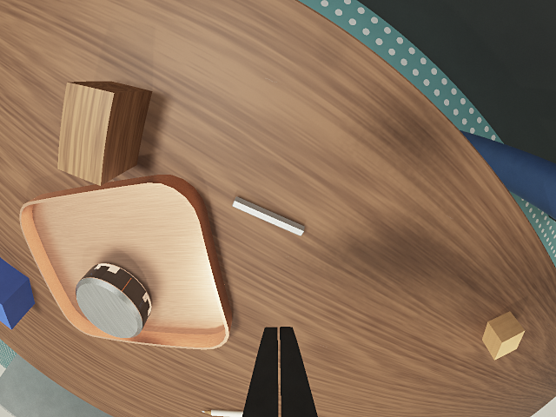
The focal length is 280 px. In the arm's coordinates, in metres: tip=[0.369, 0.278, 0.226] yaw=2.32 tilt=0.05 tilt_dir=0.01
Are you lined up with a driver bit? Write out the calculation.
Driver bit: at (268, 216)
Where the gripper would land: (282, 210)
Offset right in the picture ~ -0.011 m
Offset up in the picture ~ -0.002 m
Picture right, in the arm's axes = (cos(yaw), sin(yaw)) = (cos(2.32), sin(2.32)) = (-0.681, 0.732)
Picture up, in the arm's axes = (-sin(yaw), cos(yaw)) = (-0.732, -0.681)
Move = offset right * picture right + offset up * picture up = -0.011 * (-0.681, 0.732) + (-0.002) * (-0.732, -0.681) = (0.009, -0.007) m
New position = tip + move = (0.369, 0.278) + (0.009, -0.007) = (0.378, 0.271) m
Length of the move = sqrt(0.009**2 + (-0.007)**2) = 0.011 m
Lined up (within 0.02 m)? 0.011 < 0.02, so yes
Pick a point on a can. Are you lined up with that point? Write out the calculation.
Can: at (114, 301)
Where the gripper would land: (282, 210)
Offset right in the picture ~ -0.163 m
Offset up in the picture ~ -0.079 m
Picture right, in the arm's axes = (cos(yaw), sin(yaw)) = (cos(2.32), sin(2.32)) = (-0.681, 0.732)
Picture up, in the arm's axes = (-sin(yaw), cos(yaw)) = (-0.732, -0.681)
Move = offset right * picture right + offset up * picture up = -0.163 * (-0.681, 0.732) + (-0.079) * (-0.732, -0.681) = (0.169, -0.066) m
New position = tip + move = (0.369, 0.278) + (0.169, -0.066) = (0.538, 0.212) m
Length of the move = sqrt(0.169**2 + (-0.066)**2) = 0.181 m
Lined up (within 0.02 m)? 0.181 >= 0.02, so no
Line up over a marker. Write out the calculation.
Marker: at (224, 413)
Where the gripper would land: (282, 210)
Offset right in the picture ~ -0.095 m
Offset up in the picture ~ -0.357 m
Picture right, in the arm's axes = (cos(yaw), sin(yaw)) = (cos(2.32), sin(2.32)) = (-0.681, 0.732)
Picture up, in the arm's axes = (-sin(yaw), cos(yaw)) = (-0.732, -0.681)
Move = offset right * picture right + offset up * picture up = -0.095 * (-0.681, 0.732) + (-0.357) * (-0.732, -0.681) = (0.326, 0.174) m
New position = tip + move = (0.369, 0.278) + (0.326, 0.174) = (0.695, 0.452) m
Length of the move = sqrt(0.326**2 + 0.174**2) = 0.370 m
Lined up before moving (within 0.02 m)? 0.370 >= 0.02, so no
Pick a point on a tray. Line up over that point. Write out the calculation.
Tray: at (139, 248)
Where the gripper would land: (282, 210)
Offset right in the picture ~ -0.137 m
Offset up in the picture ~ -0.038 m
Picture right, in the arm's axes = (cos(yaw), sin(yaw)) = (cos(2.32), sin(2.32)) = (-0.681, 0.732)
Picture up, in the arm's axes = (-sin(yaw), cos(yaw)) = (-0.732, -0.681)
Move = offset right * picture right + offset up * picture up = -0.137 * (-0.681, 0.732) + (-0.038) * (-0.732, -0.681) = (0.121, -0.074) m
New position = tip + move = (0.369, 0.278) + (0.121, -0.074) = (0.490, 0.204) m
Length of the move = sqrt(0.121**2 + (-0.074)**2) = 0.142 m
Lined up before moving (within 0.02 m)? 0.142 >= 0.02, so no
